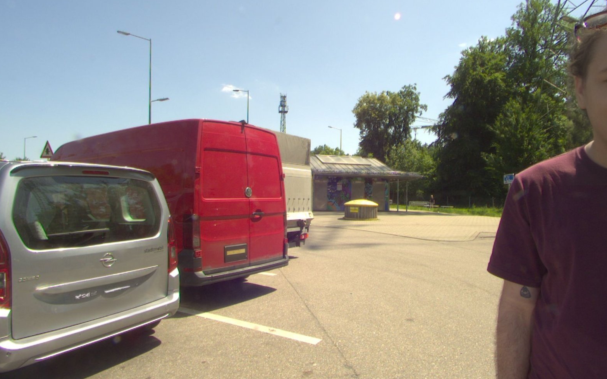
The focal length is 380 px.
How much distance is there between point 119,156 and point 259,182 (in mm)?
2298

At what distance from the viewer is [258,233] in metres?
5.67

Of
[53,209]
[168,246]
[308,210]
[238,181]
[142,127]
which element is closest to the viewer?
[53,209]

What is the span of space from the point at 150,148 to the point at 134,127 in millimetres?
592

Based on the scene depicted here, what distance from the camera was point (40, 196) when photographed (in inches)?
127

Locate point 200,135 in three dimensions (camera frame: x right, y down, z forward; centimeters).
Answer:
(-135, -68, 502)

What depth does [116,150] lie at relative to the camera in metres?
6.11

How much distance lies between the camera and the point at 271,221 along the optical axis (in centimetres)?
593

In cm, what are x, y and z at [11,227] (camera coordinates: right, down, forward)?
(-214, 27, 283)

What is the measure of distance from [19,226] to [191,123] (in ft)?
8.43

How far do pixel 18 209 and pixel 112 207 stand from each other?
54.7 inches

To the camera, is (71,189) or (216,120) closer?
(71,189)

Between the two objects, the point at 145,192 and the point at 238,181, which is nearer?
the point at 145,192

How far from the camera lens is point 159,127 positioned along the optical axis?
5507 mm

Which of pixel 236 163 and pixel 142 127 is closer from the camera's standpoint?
pixel 236 163

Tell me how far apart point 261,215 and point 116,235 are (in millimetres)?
2547

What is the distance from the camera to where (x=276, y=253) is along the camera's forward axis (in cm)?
602

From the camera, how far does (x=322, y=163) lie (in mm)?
30289

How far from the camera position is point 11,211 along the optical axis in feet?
9.29

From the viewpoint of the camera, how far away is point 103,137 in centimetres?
651

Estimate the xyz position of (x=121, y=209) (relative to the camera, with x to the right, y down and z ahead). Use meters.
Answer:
(-2.06, 0.22, 4.35)

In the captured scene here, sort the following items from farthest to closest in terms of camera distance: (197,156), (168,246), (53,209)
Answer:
(197,156), (168,246), (53,209)

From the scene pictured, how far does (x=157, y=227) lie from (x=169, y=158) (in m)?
1.70
